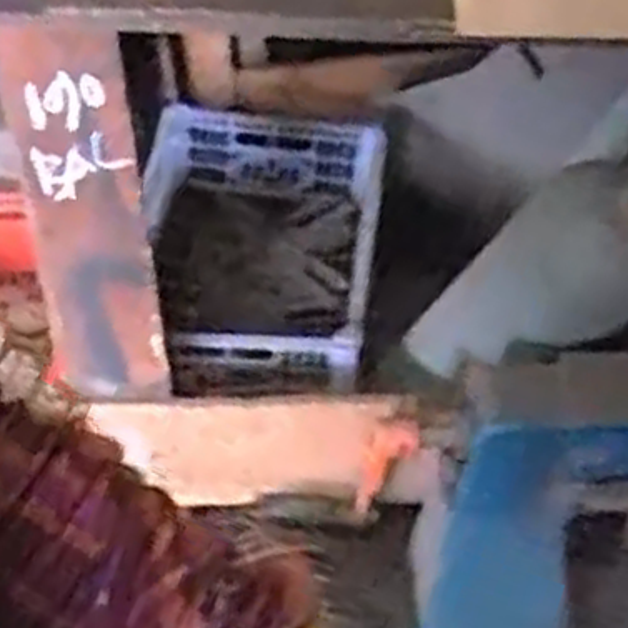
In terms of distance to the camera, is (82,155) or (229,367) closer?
(82,155)

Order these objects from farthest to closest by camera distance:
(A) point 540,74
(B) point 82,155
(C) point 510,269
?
1. (A) point 540,74
2. (C) point 510,269
3. (B) point 82,155

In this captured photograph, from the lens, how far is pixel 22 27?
988mm

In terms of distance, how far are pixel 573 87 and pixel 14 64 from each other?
93.8 cm

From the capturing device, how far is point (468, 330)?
56.82 inches

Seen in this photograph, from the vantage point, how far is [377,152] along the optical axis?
5.686ft

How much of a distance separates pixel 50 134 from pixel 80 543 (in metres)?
0.840

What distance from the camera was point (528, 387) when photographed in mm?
1191

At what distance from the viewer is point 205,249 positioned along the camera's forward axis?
170.6 centimetres

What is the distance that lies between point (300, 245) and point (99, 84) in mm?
654

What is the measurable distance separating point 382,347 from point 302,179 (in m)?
0.295

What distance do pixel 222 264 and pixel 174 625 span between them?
1383 millimetres

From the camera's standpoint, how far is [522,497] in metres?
1.221

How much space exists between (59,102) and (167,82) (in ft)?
2.689

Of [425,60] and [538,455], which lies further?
[425,60]

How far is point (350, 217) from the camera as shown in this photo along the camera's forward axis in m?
1.733

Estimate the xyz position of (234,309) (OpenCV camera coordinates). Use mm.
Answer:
(-113, -7, 1669)

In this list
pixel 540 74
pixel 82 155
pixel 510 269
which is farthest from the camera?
pixel 540 74

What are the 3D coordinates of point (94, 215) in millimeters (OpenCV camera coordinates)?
(-220, -99, 1176)

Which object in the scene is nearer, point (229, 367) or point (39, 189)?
point (39, 189)

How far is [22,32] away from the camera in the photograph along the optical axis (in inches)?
39.12

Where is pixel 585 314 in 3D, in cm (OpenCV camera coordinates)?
(29.8, 0.0, 131.5)

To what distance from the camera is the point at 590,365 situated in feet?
3.957
